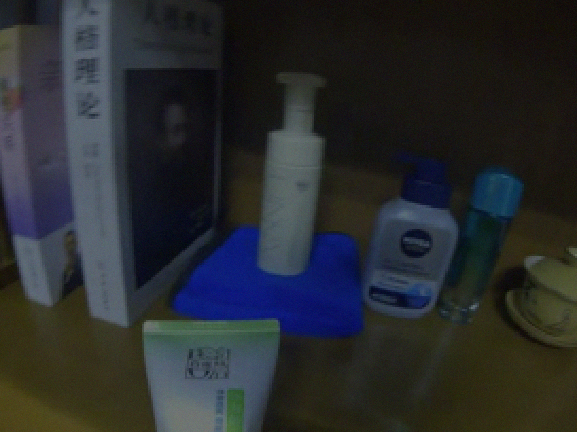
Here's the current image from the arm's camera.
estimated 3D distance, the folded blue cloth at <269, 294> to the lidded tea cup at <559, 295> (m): 0.231
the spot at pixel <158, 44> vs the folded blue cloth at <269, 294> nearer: spot at pixel <158, 44>
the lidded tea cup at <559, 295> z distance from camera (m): 0.281
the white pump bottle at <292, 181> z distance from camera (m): 0.312
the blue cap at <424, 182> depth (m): 0.285
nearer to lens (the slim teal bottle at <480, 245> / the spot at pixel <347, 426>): spot at pixel <347, 426>
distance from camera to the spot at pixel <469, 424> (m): 0.208
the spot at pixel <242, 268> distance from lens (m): 0.322
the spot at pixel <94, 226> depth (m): 0.247
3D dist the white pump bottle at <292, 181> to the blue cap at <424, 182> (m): 0.095
